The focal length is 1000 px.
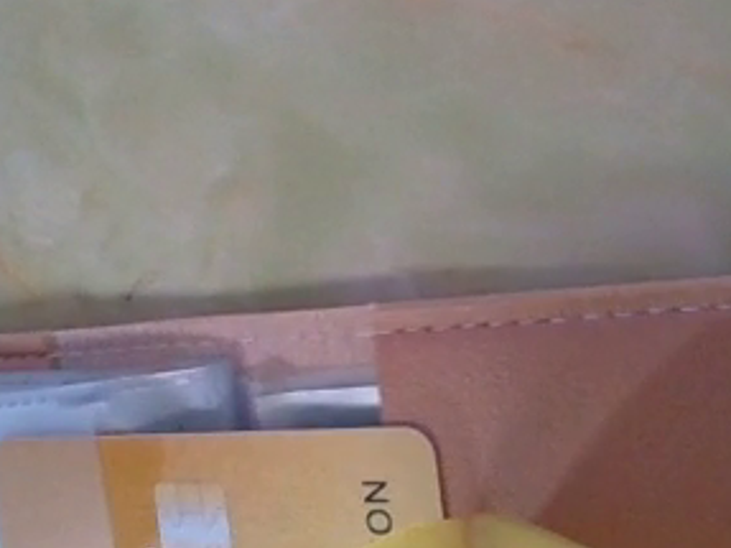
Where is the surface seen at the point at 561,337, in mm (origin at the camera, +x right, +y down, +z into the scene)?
(19, 6, 95)

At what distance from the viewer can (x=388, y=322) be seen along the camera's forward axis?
105mm

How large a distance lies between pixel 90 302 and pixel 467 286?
0.051m

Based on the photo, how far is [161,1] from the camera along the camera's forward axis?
113 mm

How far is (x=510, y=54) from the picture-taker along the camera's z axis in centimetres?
9.3

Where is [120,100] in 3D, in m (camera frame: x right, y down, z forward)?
(-0.029, -0.021, 0.119)

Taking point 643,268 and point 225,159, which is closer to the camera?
point 643,268

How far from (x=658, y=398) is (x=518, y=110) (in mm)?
30

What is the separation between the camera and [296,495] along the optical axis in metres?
0.109

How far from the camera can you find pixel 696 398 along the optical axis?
0.295 feet

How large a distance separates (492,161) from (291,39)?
0.087 ft

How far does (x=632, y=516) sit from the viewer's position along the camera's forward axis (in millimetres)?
95

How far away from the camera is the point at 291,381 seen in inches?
4.44

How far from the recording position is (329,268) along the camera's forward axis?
108mm

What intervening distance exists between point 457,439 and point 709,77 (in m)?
0.044

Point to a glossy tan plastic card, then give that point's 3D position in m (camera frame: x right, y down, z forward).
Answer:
[238,518], at (-0.014, 0.026, 0.113)
